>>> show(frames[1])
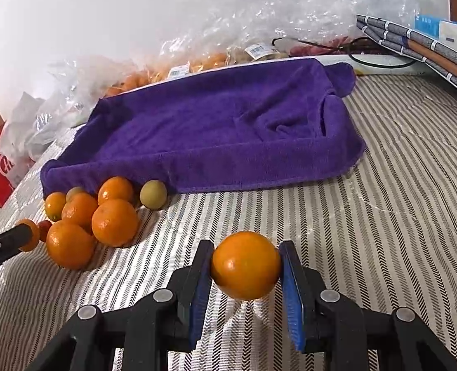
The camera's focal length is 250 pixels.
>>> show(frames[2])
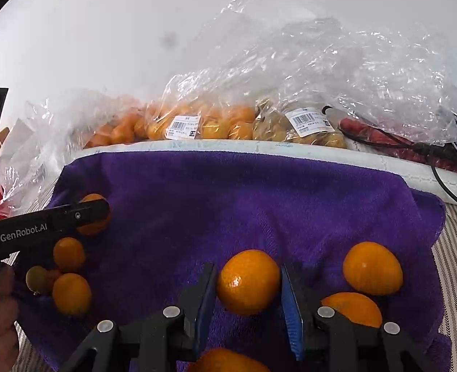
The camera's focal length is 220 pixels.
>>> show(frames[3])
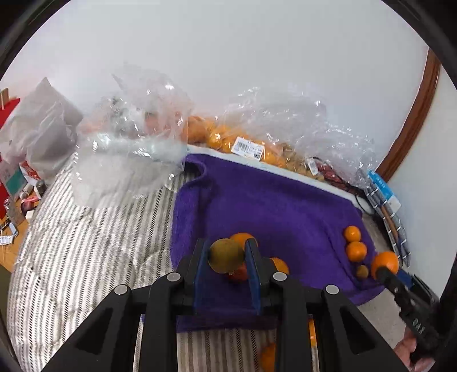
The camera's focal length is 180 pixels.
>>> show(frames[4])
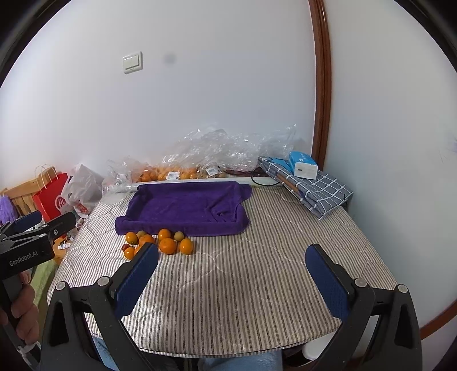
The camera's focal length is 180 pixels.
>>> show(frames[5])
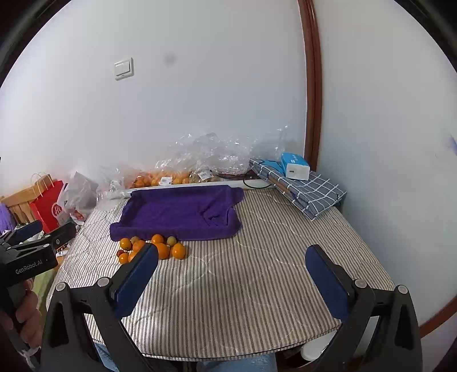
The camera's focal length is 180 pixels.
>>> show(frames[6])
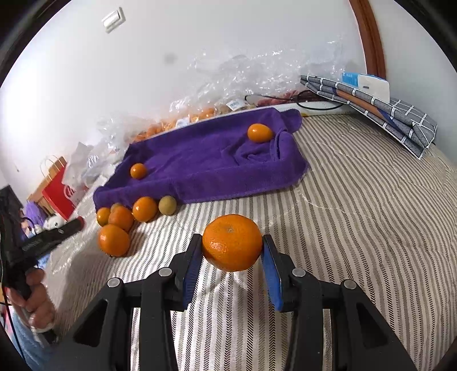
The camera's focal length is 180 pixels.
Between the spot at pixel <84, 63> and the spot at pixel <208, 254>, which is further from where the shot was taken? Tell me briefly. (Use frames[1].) The spot at pixel <84, 63>, I'd say.
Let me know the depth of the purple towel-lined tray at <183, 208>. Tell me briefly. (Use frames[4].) The camera is 519 millimeters from the purple towel-lined tray at <183, 208>.
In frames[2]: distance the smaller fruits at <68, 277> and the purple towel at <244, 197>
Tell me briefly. 158 millimeters or so.
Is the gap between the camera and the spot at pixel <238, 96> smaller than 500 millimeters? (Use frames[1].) yes
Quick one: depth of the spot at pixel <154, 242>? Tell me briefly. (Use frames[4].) I'd estimate 389 millimeters.
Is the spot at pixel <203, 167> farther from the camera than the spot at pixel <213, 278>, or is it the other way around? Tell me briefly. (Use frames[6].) The spot at pixel <203, 167>, I'd say.
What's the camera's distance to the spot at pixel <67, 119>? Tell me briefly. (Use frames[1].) Close to 384 millimeters.
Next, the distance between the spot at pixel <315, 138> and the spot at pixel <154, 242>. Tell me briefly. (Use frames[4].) approx 770 millimeters
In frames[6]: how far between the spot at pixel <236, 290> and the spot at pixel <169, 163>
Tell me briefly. 270 millimeters or so.
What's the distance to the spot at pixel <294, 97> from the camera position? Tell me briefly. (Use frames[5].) Depth: 652 millimeters.
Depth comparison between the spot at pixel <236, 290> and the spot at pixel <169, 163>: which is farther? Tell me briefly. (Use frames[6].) It's the spot at pixel <169, 163>.
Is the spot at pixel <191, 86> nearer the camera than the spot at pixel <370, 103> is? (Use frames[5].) no
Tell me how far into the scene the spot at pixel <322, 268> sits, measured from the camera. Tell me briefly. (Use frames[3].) The camera is 211 millimeters from the spot at pixel <322, 268>.
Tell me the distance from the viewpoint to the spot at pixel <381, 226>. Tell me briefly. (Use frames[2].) Approximately 131 millimeters.
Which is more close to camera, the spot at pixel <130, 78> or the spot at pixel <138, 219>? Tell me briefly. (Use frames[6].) The spot at pixel <138, 219>.
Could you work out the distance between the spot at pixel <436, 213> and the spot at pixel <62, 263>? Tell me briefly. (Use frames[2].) Close to 319 millimeters.
